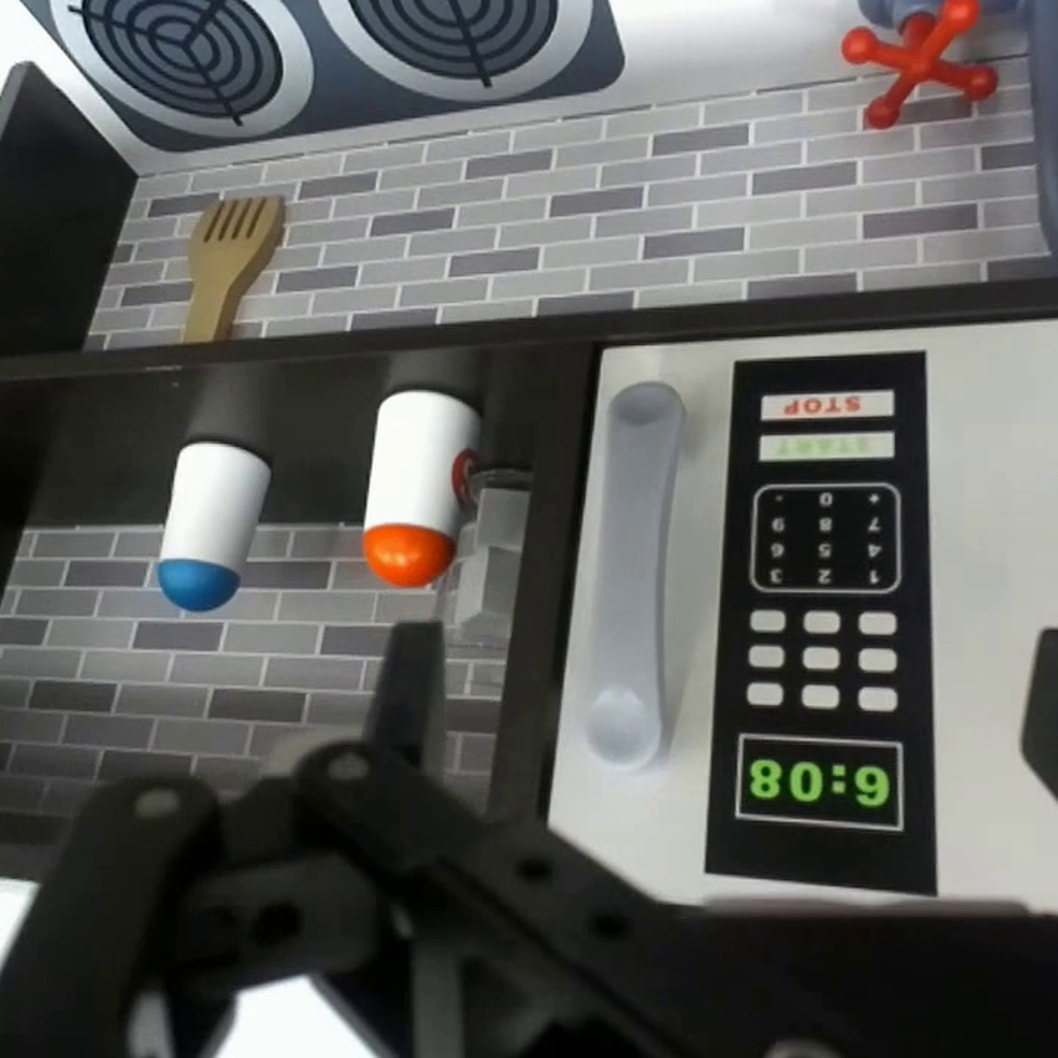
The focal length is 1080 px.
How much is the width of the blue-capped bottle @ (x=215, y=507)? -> roughly 30 millimetres
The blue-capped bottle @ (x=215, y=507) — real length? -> roughly 61 millimetres
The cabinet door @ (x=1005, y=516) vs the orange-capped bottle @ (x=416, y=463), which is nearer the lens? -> the cabinet door
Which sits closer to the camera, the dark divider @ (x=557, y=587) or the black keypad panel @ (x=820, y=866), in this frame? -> the black keypad panel
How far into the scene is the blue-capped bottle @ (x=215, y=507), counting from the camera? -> roughly 382 millimetres
